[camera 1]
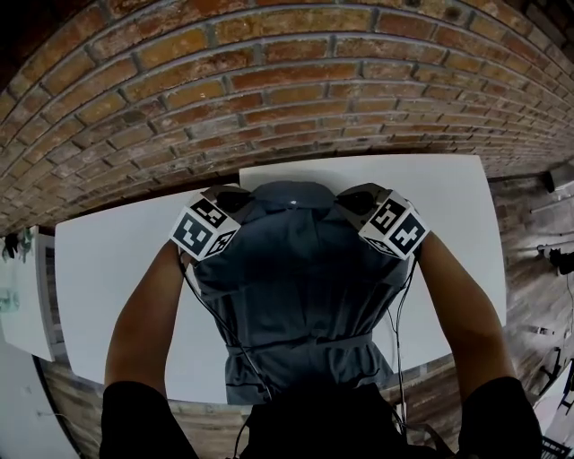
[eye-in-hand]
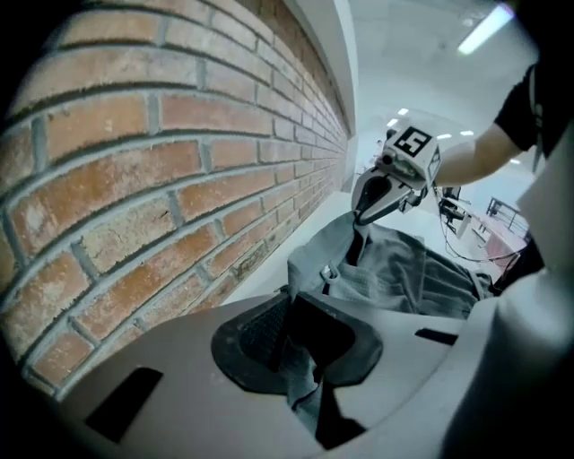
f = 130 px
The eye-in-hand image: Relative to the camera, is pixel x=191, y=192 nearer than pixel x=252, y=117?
Yes
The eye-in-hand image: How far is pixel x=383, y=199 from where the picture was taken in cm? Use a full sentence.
Pixel x=383, y=199 is at a depth of 19.2 cm.
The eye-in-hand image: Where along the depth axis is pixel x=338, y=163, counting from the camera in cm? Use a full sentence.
Looking through the camera, pixel x=338, y=163 is about 138.8 cm away.
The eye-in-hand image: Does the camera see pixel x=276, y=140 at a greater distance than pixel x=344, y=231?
Yes
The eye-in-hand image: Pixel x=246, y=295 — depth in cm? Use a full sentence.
Pixel x=246, y=295 lies at roughly 20.2 cm from the camera.
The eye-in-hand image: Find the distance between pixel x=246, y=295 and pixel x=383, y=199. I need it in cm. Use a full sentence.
The real-world distance between pixel x=246, y=295 and pixel x=383, y=199 is approximately 27.1 cm.
